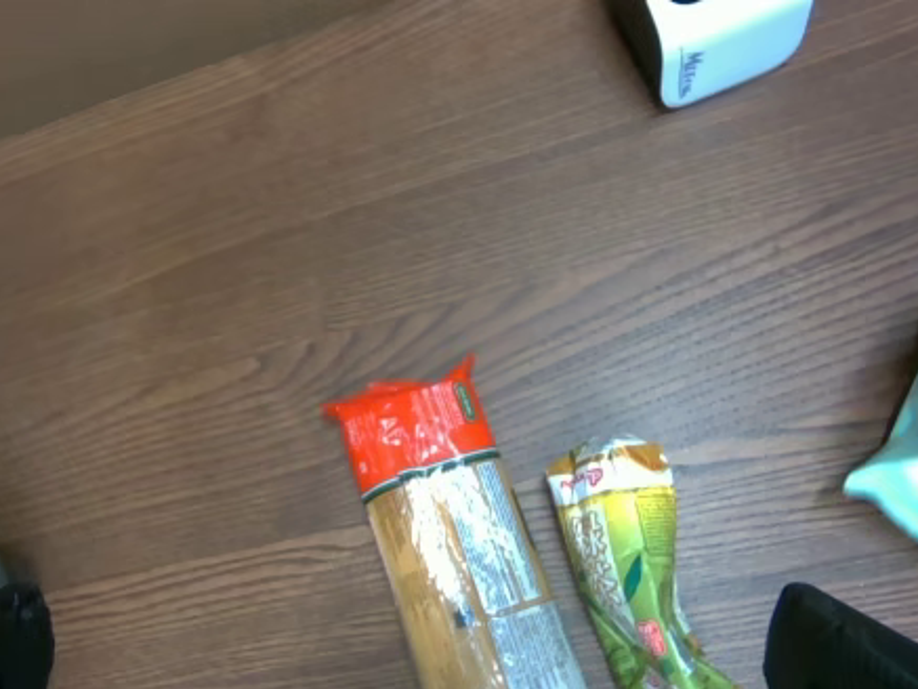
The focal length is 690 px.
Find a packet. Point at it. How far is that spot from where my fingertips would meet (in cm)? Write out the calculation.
Where the fingertips would meet: pixel (391, 621), depth ~ 9.5 cm
Packet: pixel (494, 662), depth ~ 33.5 cm
Forward = object depth - fingertip depth = 33.5 - 9.5 = 24.0 cm
Right of the fingertips ~ 4.8 cm
Down from the fingertips ~ 10.5 cm
Straight-line distance = sqrt(forward**2 + right**2 + down**2) = sqrt(24.0**2 + 4.8**2 + 10.5**2) = 26.6 cm
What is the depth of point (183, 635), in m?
0.416
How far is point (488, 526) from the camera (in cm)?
35.6
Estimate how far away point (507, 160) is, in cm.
45.8
